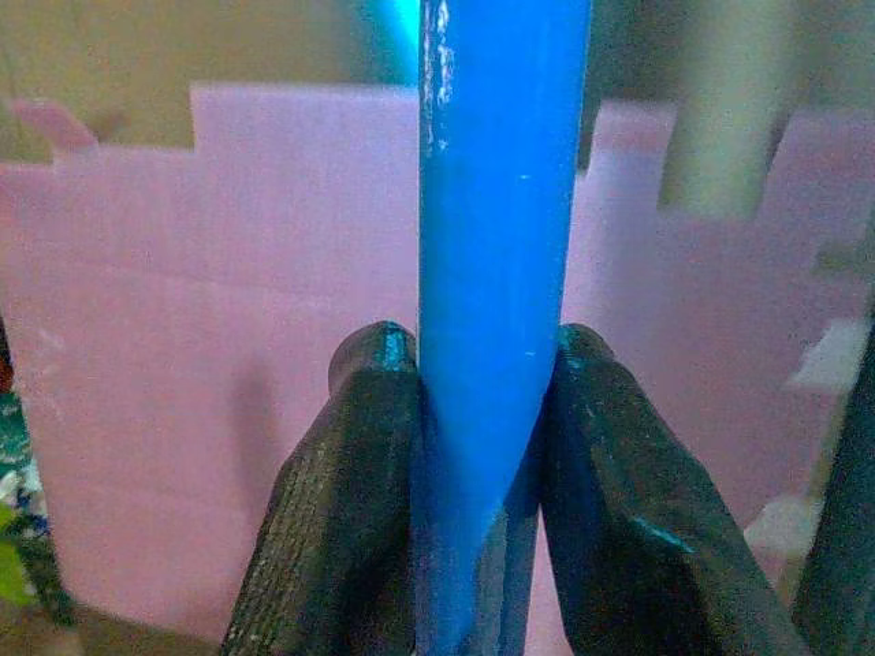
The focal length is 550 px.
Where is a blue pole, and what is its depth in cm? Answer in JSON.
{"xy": [499, 64], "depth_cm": 6.5}
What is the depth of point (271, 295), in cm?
33.5
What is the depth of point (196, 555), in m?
0.402
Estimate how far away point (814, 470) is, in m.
0.291
